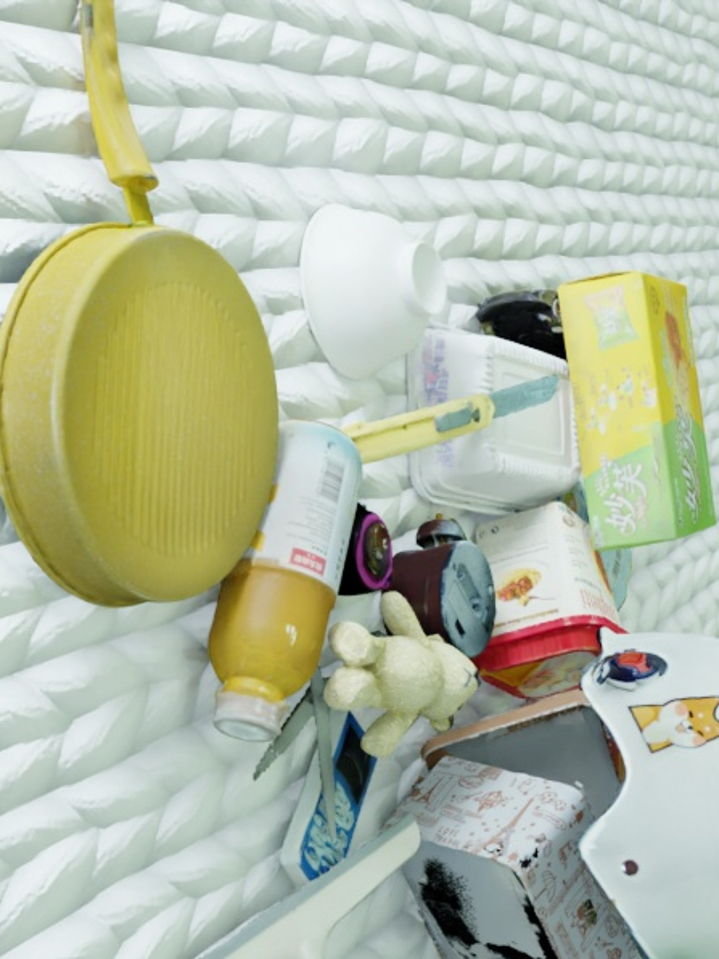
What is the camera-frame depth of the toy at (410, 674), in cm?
91.2
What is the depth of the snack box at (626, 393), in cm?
117.9
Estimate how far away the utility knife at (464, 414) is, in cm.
102.0
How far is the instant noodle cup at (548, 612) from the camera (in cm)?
114.3
